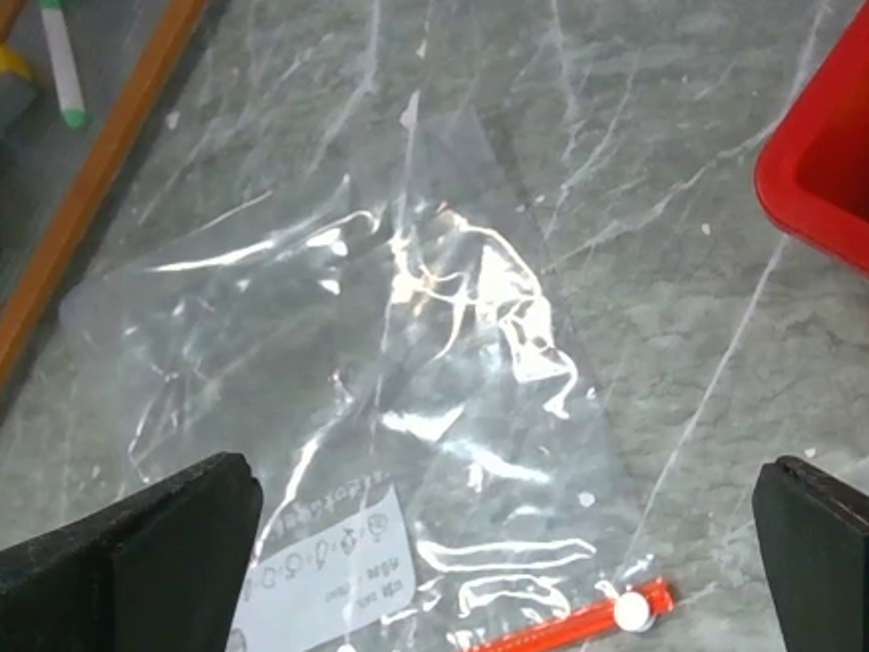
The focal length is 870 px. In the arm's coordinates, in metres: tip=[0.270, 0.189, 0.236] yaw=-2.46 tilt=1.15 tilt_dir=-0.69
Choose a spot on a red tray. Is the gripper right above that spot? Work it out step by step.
Red tray: at (820, 181)
Where the gripper would land: (749, 535)
Error right in the picture ≈ 0.044 m
Error up in the picture ≈ 0.120 m
Picture right, in the arm's axes = (cos(yaw), sin(yaw)) = (cos(-2.46), sin(-2.46)) = (-0.777, -0.630)
Picture up, in the arm's axes = (-sin(yaw), cos(yaw)) = (0.630, -0.777)
Move = error right * picture right + error up * picture up = 0.044 * (-0.777, -0.630) + 0.120 * (0.630, -0.777) = (0.041, -0.121) m
Goal = tip + move = (0.270, 0.189) + (0.041, -0.121) = (0.311, 0.068) m
Distance to move = sqrt(0.041^2 + (-0.121)^2) = 0.128 m
Lined up (within 0.02 m)? 0.128 >= 0.02, so no
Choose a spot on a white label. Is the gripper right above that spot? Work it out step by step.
White label: at (329, 583)
Where the gripper would land: (749, 535)
Error right in the picture ≈ -0.207 m
Error up in the picture ≈ -0.020 m
Picture right, in the arm's axes = (cos(yaw), sin(yaw)) = (cos(-2.46), sin(-2.46)) = (-0.777, -0.630)
Picture up, in the arm's axes = (-sin(yaw), cos(yaw)) = (0.630, -0.777)
Move = error right * picture right + error up * picture up = -0.207 * (-0.777, -0.630) + (-0.020) * (0.630, -0.777) = (0.148, 0.146) m
Goal = tip + move = (0.270, 0.189) + (0.148, 0.146) = (0.418, 0.335) m
Distance to move = sqrt(0.148^2 + 0.146^2) = 0.208 m
Lined up (within 0.02 m)? 0.208 >= 0.02, so no
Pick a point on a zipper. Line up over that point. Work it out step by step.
Zipper: at (585, 623)
Where the gripper would land: (749, 535)
Error right in the picture ≈ -0.071 m
Error up in the picture ≈ -0.037 m
Picture right, in the arm's axes = (cos(yaw), sin(yaw)) = (cos(-2.46), sin(-2.46)) = (-0.777, -0.630)
Picture up, in the arm's axes = (-sin(yaw), cos(yaw)) = (0.630, -0.777)
Move = error right * picture right + error up * picture up = -0.071 * (-0.777, -0.630) + (-0.037) * (0.630, -0.777) = (0.032, 0.073) m
Goal = tip + move = (0.270, 0.189) + (0.032, 0.073) = (0.302, 0.262) m
Distance to move = sqrt(0.032^2 + 0.073^2) = 0.080 m
Lined up before the move (within 0.02 m)? 0.080 >= 0.02, so no
